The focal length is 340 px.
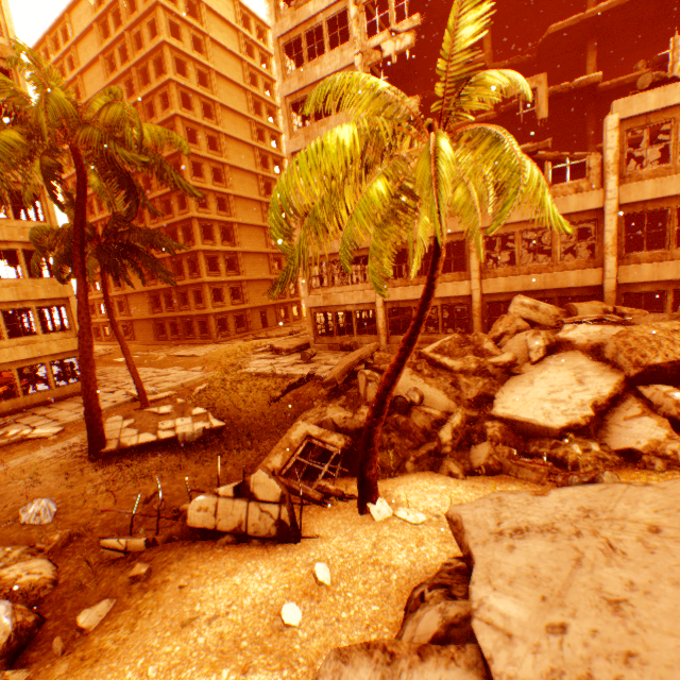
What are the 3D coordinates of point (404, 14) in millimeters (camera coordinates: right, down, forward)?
(3554, -18004, 18797)

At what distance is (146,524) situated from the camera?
705 cm

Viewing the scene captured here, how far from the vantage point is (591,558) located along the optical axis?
9.14ft

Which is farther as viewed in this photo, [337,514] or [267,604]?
[337,514]

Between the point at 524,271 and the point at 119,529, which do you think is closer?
the point at 119,529

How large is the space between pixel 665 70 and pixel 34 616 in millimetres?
26928

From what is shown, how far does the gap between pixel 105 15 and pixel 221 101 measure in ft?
44.0

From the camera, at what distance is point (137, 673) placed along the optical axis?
12.2 ft

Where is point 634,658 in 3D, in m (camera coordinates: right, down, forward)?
(1.78, 1.92, 2.05)

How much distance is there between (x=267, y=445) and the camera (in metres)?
11.0

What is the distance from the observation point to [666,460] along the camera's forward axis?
6613 mm

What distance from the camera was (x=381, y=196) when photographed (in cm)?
586

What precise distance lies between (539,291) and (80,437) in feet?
63.1

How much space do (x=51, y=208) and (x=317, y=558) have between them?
23133mm

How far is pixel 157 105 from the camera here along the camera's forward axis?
32500 mm

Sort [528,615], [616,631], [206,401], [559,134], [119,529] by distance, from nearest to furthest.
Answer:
1. [616,631]
2. [528,615]
3. [119,529]
4. [206,401]
5. [559,134]

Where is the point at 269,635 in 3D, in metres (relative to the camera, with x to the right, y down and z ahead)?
(-0.83, 3.46, 3.97)

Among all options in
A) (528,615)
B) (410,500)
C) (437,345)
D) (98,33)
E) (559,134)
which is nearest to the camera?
(528,615)

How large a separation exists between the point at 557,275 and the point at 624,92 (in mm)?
11253

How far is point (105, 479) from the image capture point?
28.8 ft

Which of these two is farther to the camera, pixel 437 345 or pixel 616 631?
pixel 437 345

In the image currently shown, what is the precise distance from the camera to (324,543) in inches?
216

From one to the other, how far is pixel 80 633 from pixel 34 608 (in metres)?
1.43
